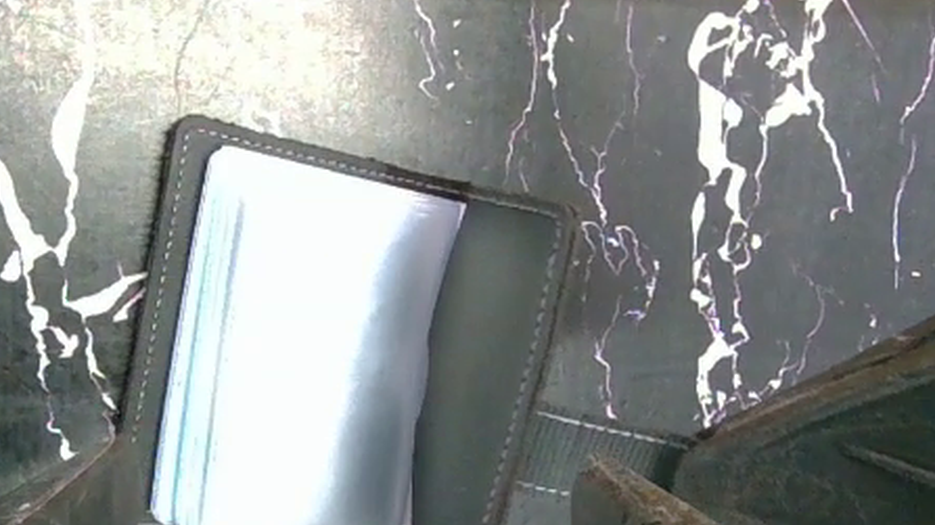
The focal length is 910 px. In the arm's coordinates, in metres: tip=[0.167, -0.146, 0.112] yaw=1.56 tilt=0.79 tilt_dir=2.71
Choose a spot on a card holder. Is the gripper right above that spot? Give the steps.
Card holder: pixel (498, 295)
Going straight down, the gripper lands at: (217, 375)
Error right in the picture ≈ 0.067 m
Error up in the picture ≈ 0.020 m
Picture right, in the arm's axes = (cos(yaw), sin(yaw)) = (cos(1.56), sin(1.56)) = (0.011, 1.000)
Picture up, in the arm's axes = (-sin(yaw), cos(yaw)) = (-1.000, 0.011)
Move = error right × picture right + error up × picture up = 0.067 × (0.011, 1.000) + 0.020 × (-1.000, 0.011) = (-0.019, 0.067) m
Goal = tip + move = (0.167, -0.146) + (-0.019, 0.067) = (0.148, -0.079) m
Distance to move = √((-0.019)² + 0.067²) = 0.070 m
Lined up (within 0.02 m)? 0.070 ≥ 0.02, so no
